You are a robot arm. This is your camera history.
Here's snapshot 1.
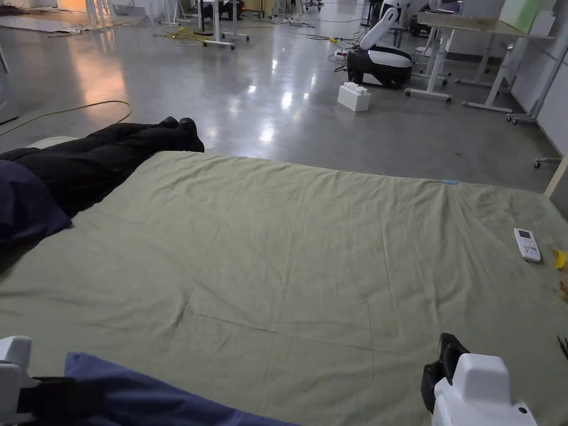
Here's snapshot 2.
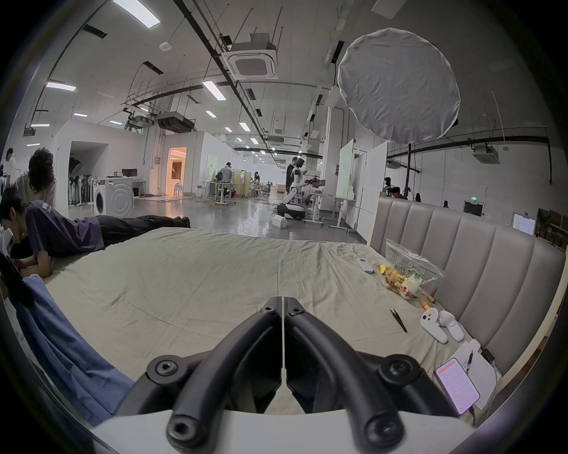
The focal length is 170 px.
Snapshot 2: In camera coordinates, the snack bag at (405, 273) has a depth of 0.47 metres.
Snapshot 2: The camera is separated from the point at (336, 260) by 0.80 metres.
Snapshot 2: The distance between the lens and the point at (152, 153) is 5.27 metres.
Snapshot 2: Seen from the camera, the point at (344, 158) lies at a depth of 4.00 metres.
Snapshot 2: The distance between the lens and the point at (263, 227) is 3.20 metres.
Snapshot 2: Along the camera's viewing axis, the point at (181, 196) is 5.83 metres out.
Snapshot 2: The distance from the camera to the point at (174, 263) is 0.57 metres.
